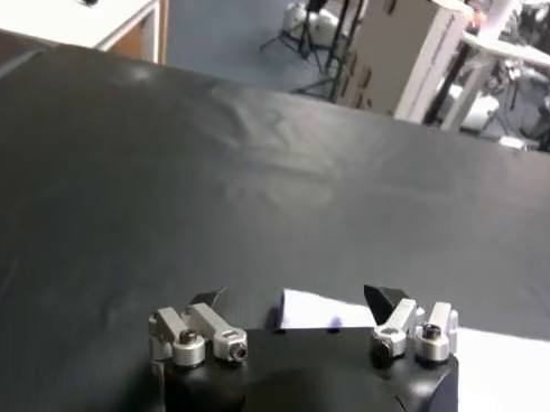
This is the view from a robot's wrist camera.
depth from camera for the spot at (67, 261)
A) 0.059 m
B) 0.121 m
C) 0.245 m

C)

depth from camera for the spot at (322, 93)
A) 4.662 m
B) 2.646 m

B)

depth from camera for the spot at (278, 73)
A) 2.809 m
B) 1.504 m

A)

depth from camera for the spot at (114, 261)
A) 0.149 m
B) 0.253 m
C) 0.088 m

B)

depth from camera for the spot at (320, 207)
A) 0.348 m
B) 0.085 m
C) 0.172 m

A)

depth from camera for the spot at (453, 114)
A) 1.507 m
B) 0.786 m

A)

